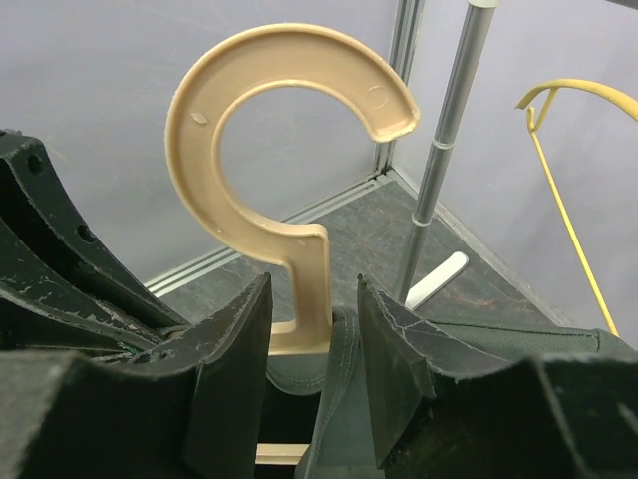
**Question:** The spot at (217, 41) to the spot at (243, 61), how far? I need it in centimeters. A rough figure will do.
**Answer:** ~51 cm

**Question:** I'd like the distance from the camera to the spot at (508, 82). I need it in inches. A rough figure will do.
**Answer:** Roughly 23 in from the viewpoint.

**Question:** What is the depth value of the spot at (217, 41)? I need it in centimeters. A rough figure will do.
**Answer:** It's roughly 54 cm from the lens.

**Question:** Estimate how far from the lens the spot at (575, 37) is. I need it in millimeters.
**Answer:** Depth: 479 mm.

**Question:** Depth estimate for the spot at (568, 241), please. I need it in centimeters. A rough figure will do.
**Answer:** Looks like 60 cm.

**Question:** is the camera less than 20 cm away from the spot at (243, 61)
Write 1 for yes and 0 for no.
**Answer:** 1

